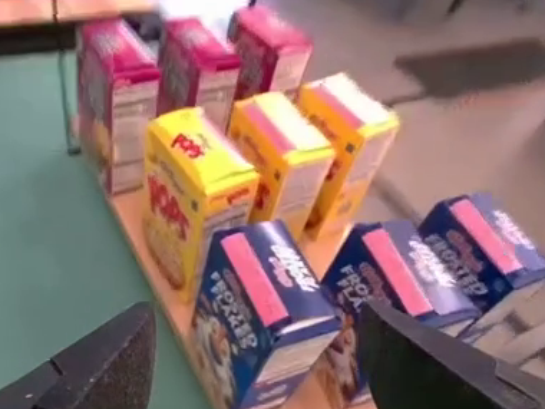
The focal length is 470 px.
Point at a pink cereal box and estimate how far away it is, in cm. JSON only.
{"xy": [118, 69], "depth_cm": 33.1}
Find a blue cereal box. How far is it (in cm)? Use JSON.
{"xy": [496, 264], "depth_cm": 27.2}
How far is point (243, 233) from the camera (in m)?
0.247
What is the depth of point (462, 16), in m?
3.354
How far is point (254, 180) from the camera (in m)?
0.284
